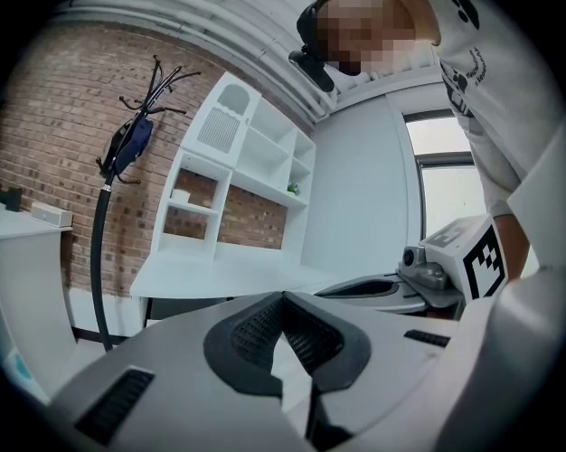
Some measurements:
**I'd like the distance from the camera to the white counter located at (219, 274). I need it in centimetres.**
It's roughly 49.6 cm from the lens.

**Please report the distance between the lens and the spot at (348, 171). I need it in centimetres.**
Around 131.2 cm.

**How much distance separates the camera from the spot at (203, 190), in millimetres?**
Its depth is about 878 mm.

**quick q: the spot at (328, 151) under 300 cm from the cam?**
Yes

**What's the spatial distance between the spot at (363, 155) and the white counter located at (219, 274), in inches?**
Just about 62.9 in.

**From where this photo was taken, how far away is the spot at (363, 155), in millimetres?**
1211 mm or so.

